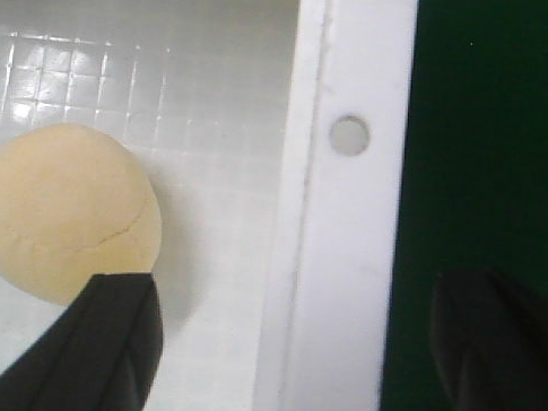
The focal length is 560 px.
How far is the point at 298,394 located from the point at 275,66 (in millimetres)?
241

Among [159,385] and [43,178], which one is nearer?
[43,178]

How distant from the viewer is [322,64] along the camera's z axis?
0.314 ft

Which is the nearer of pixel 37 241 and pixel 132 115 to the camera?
pixel 37 241

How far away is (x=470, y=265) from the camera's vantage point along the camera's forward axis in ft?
0.959

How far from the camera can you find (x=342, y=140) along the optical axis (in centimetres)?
9.5

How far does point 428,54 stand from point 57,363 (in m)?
0.260

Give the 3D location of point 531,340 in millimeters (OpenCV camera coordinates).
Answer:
(42, 22, 93)

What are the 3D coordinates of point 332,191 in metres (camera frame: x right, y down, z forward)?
(0.010, -0.002, 0.095)

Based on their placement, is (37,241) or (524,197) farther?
(524,197)

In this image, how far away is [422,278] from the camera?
0.293 meters

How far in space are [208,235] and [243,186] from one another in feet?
0.107

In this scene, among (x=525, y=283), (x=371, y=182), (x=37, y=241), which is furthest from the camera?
(x=525, y=283)

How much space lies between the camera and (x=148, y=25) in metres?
0.310

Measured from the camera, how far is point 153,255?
0.276m

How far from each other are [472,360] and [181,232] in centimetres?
23.3

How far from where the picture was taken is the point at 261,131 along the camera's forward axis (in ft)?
1.012

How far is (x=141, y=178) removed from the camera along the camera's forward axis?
276mm

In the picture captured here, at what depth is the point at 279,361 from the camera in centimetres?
9.6

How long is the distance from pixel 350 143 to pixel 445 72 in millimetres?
223

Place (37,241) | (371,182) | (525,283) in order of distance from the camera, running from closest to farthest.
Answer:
(371,182), (37,241), (525,283)

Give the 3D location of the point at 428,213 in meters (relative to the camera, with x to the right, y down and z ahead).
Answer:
(0.082, 0.004, 0.293)

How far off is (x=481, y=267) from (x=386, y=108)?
8.64 inches
